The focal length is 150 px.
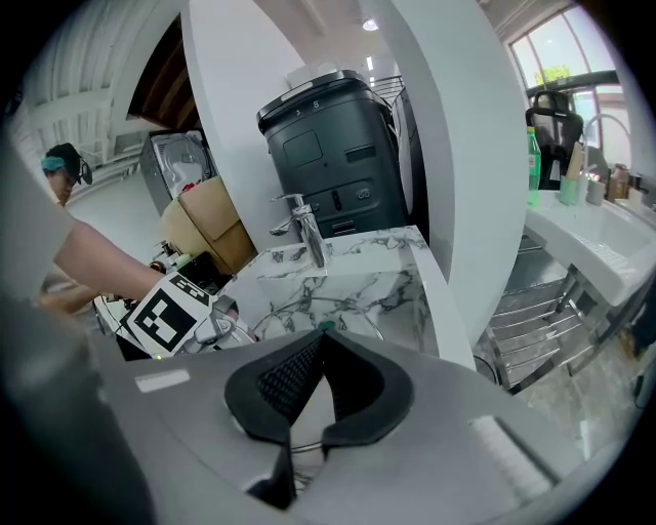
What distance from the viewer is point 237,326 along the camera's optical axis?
173 millimetres

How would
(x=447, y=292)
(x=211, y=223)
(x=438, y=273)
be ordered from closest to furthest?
(x=447, y=292) → (x=438, y=273) → (x=211, y=223)

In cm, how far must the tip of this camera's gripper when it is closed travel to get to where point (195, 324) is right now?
13.2

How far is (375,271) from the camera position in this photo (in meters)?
0.30

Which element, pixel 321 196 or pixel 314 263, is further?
pixel 321 196

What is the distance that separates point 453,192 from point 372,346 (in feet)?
1.18

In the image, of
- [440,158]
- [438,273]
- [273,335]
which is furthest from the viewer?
[273,335]

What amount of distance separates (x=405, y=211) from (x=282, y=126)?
0.68 meters

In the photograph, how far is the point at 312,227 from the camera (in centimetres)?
32.3

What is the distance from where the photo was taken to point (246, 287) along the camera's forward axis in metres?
0.39

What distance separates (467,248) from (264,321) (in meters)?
0.59

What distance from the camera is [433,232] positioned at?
0.49 meters

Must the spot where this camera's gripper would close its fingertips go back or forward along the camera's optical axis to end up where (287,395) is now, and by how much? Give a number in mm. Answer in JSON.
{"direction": "back", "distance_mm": 39}

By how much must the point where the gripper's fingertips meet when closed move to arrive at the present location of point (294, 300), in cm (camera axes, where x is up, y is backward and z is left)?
(-6.8, -31.4, 8.4)

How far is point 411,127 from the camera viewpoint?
2.011 feet

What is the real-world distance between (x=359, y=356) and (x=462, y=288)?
19.02 inches

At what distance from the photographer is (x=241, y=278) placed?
1.244 ft

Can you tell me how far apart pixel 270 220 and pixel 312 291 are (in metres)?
0.63

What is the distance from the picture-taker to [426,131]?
0.31 meters

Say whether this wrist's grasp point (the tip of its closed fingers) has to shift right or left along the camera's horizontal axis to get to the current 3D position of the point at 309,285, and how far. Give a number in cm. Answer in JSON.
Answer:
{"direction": "left", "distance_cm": 3.7}

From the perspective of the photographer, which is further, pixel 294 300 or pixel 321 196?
pixel 321 196

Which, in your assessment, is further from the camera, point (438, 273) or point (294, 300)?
point (294, 300)

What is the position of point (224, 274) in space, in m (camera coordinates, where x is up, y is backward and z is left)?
(-0.092, -0.765, 0.565)

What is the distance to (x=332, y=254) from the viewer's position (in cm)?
40.1

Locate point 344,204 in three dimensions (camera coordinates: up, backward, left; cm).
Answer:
(23.2, -65.0, -7.8)

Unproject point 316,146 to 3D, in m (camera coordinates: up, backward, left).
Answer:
(0.450, -0.544, 0.043)

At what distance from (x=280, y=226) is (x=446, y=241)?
16.65 inches
